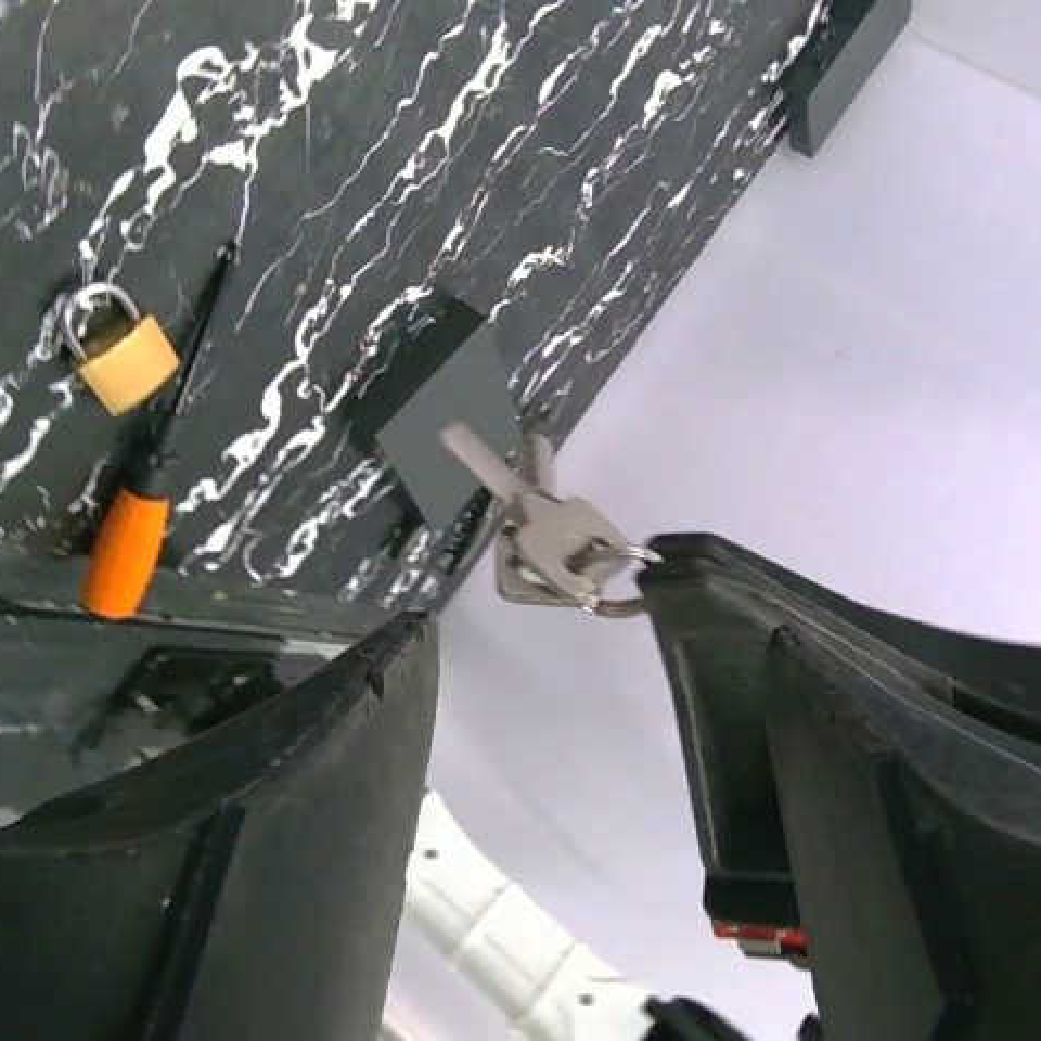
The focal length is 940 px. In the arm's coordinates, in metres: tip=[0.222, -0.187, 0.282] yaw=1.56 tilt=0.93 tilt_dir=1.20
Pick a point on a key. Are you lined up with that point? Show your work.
Key: pixel (549, 536)
Where the gripper would land if lowered vertically: left of the picture
Error right in the picture ≈ 0.013 m
Error up in the picture ≈ -0.016 m
Picture right, in the arm's axes = (cos(yaw), sin(yaw)) = (cos(1.56), sin(1.56)) = (0.011, 1.000)
Picture up, in the arm's axes = (-sin(yaw), cos(yaw)) = (-1.000, 0.011)
Move = error right · picture right + error up · picture up = 0.013 · (0.011, 1.000) + (-0.016) · (-1.000, 0.011) = (0.016, 0.013) m
Target = tip + move = (0.222, -0.187) + (0.016, 0.013) = (0.238, -0.174) m
Length of the move = √(0.016² + 0.013²) = 0.021 m
Lined up (within 0.02 m)? 0.021 ≥ 0.02, so no
